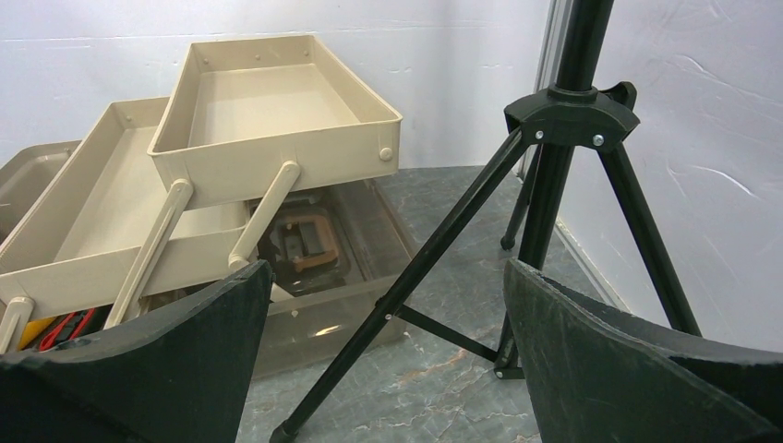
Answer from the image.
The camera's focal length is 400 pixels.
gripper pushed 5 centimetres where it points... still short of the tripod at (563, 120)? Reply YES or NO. YES
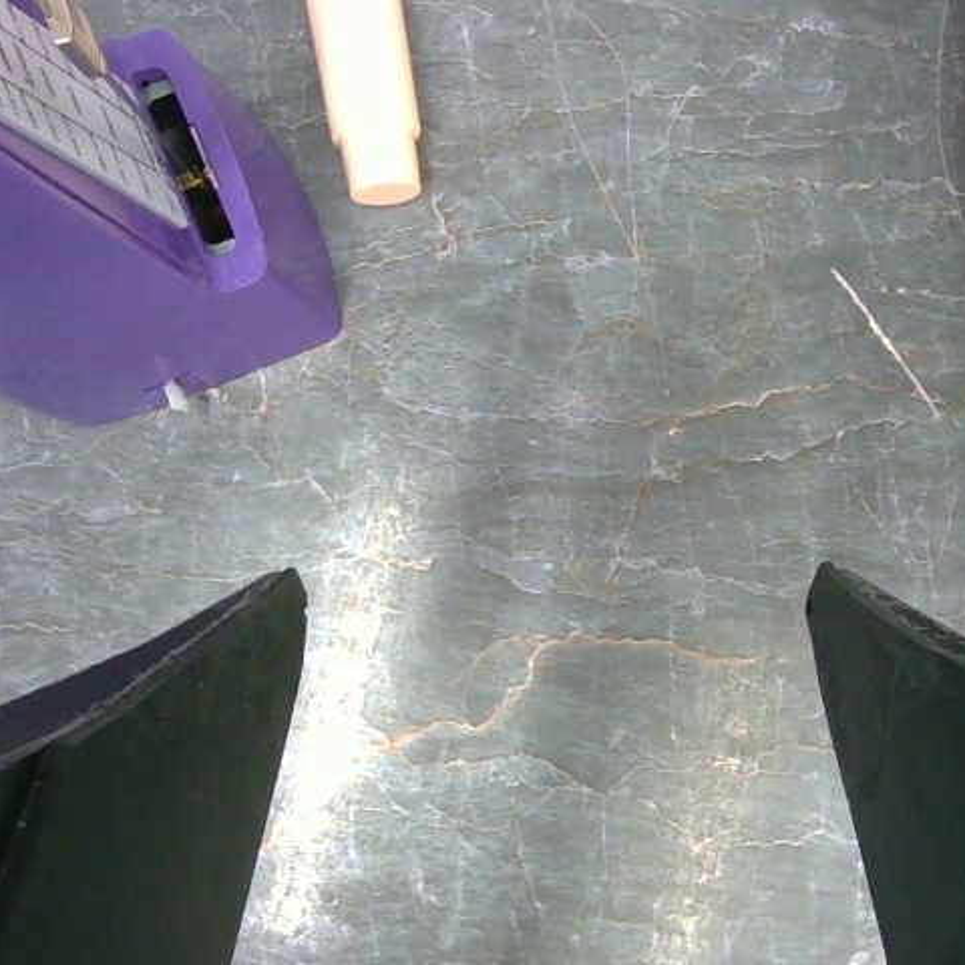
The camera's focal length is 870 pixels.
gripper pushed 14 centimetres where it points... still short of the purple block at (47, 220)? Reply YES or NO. NO
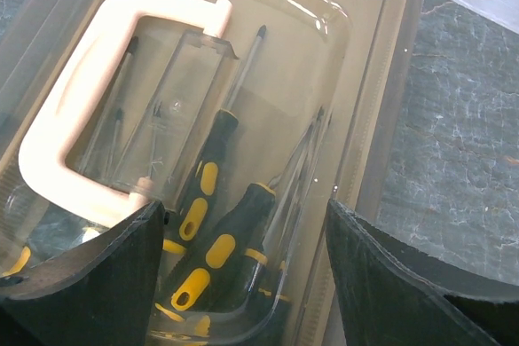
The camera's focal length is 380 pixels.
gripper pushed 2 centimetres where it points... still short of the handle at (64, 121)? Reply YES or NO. YES
